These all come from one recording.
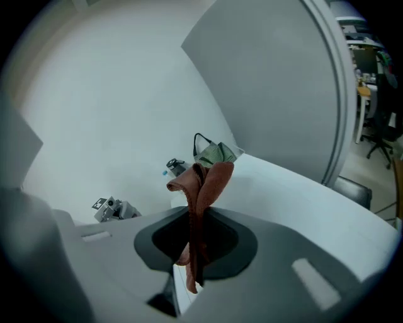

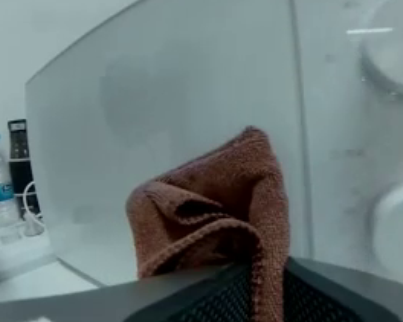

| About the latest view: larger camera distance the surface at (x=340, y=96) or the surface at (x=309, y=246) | surface at (x=309, y=246) |
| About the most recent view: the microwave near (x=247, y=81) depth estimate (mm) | 106 |
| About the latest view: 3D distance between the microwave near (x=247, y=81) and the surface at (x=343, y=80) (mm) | 45 |
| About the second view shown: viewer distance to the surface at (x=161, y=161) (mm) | 152 |
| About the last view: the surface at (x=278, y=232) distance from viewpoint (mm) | 94 |
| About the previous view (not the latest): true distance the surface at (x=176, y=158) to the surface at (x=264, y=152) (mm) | 533 |
